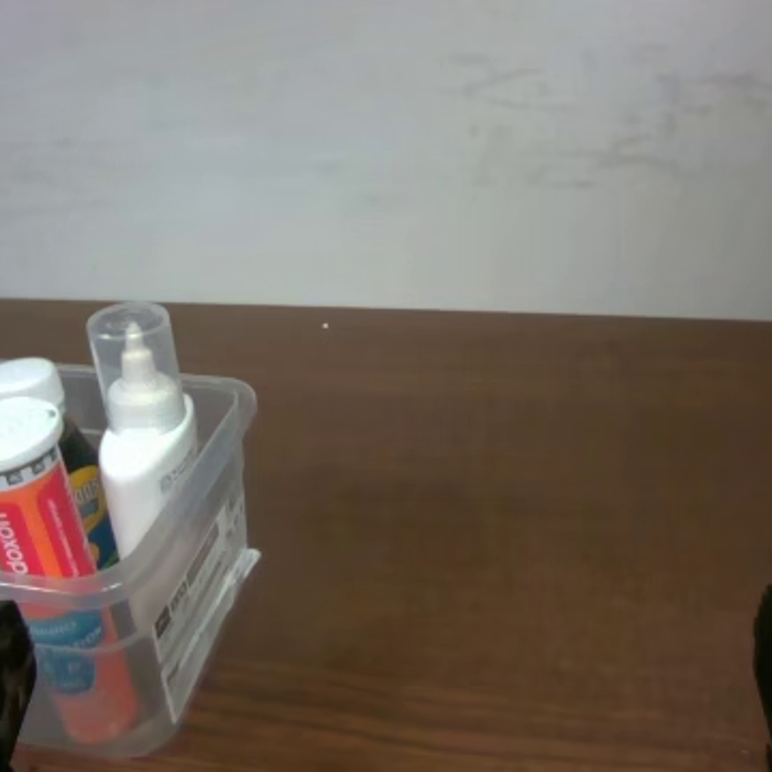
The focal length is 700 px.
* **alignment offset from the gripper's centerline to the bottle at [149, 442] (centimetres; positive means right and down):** (-8.6, 6.3)
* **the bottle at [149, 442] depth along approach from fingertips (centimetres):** 16.6
